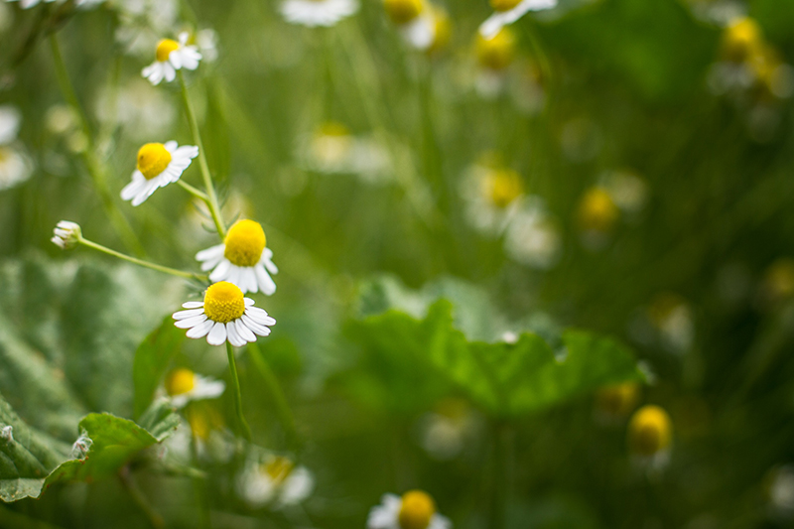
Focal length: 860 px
Physically, the white daisy flower at [224, 317] is about 19 millimetres in length.
Relative to the camera, the green foliage at [474, 364] sits at a depth of 210 millimetres.
As far as I can tell, the blurred white flower at [242, 259] is 175 millimetres from the camera.
